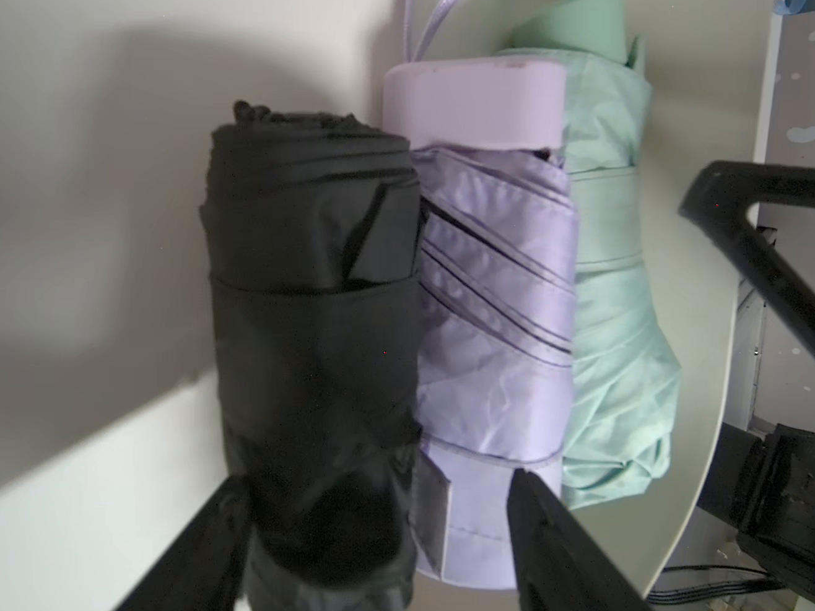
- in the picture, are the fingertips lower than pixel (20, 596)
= no
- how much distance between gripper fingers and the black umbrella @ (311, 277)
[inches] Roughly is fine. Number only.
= 2
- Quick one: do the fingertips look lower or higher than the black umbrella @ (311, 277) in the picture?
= lower
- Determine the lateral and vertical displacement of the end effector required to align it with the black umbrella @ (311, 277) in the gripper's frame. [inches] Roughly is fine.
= 1 to the left; 2 up
